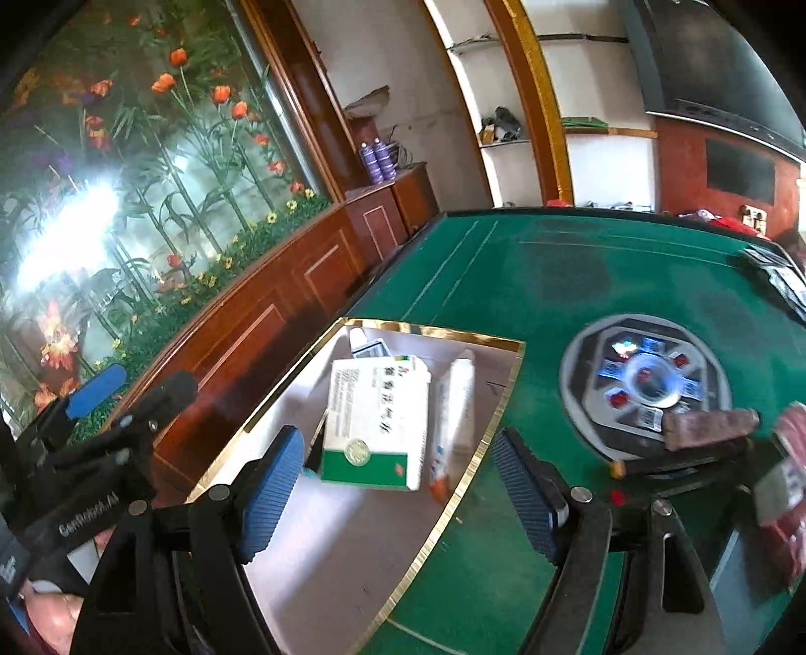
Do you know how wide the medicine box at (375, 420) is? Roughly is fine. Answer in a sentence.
For the medicine box at (375, 420), the width is 3 in.
